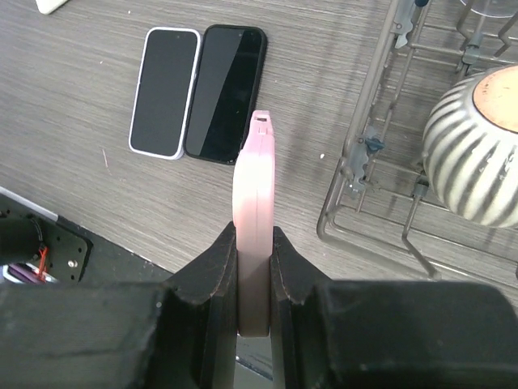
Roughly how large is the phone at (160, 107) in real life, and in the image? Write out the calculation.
Actual span ≈ 14.9 cm
Edge pixels: (153, 155), (174, 28)
Apparent span = √((174 − 153)² + (155 − 28)²) = 129 px
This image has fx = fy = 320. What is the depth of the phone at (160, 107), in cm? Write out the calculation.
Distance = focal length × actual span / apparent span = 320 × 14.9 / 129 = 37.0 cm
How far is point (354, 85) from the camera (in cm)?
31.6
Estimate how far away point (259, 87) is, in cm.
34.4
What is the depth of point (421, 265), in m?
0.301
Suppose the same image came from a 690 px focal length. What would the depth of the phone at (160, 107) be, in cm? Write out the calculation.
Distance = focal length × actual span / apparent span = 690 × 14.9 / 129 = 79.7 cm
